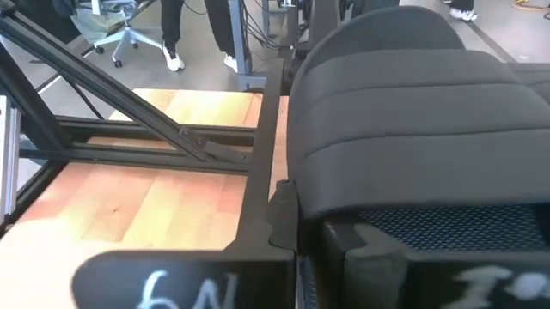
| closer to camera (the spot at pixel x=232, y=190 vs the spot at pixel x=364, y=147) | spot at pixel x=364, y=147 |
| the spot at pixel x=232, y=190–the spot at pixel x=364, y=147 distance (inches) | 10.4 |
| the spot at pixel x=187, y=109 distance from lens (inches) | 18.3 |
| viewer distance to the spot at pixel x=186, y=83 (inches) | 79.9 |
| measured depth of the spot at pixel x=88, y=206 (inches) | 13.2 |
